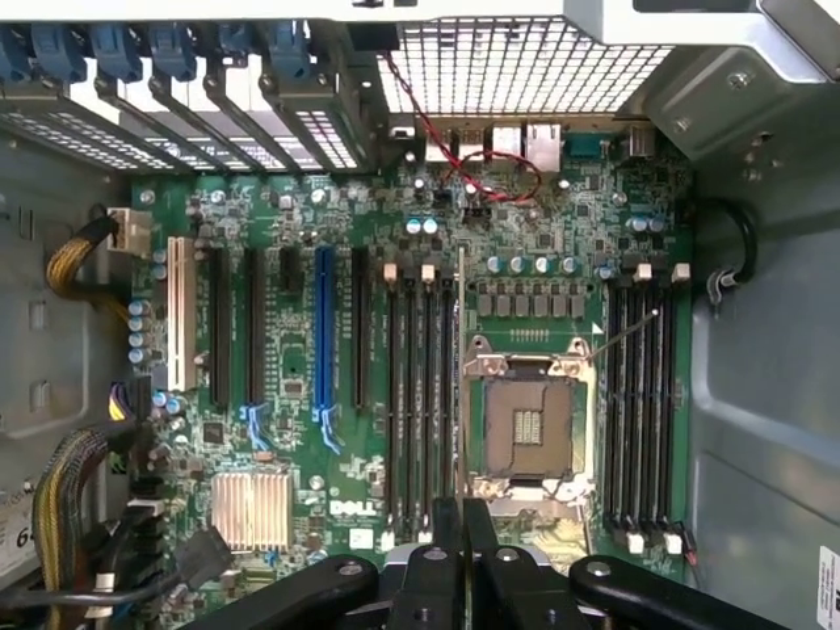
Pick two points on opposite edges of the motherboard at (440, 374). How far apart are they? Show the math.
Actual size ≈ 30.6 cm
Opposite edges: (154, 401), (690, 351)
Apparent size = √((690 - 154)² + (401 - 351)²) = 538 px
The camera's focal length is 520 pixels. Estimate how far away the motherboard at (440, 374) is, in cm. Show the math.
Distance = focal length × actual size / apparent size = 520 × 30.6 / 538 = 29.6 cm
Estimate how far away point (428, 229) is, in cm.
28.7
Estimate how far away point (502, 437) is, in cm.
29.5
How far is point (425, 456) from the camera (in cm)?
29.6
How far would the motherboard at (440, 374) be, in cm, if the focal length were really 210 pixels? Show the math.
Distance = focal length × actual size / apparent size = 210 × 30.6 / 538 = 11.9 cm
